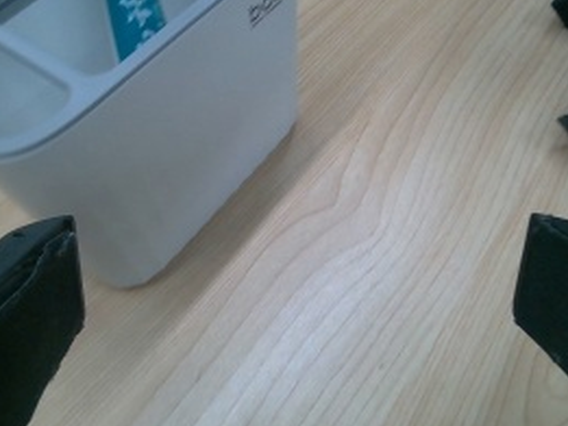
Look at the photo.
> Say which is more distant from the camera: the surface at column 501, row 16 or the surface at column 286, row 272.
surface at column 501, row 16
> What's the distance to the surface at column 368, row 116 from the camera position, in centimetres? A rough figure will do. Number only.
27
> The surface at column 40, row 424 to the surface at column 138, row 31, how far, in centimetres? A rough figure will do. Number only.
17
> Need depth of the surface at column 371, row 122 from the camera. Use centimetres. A rough figure will do. Number only.
27
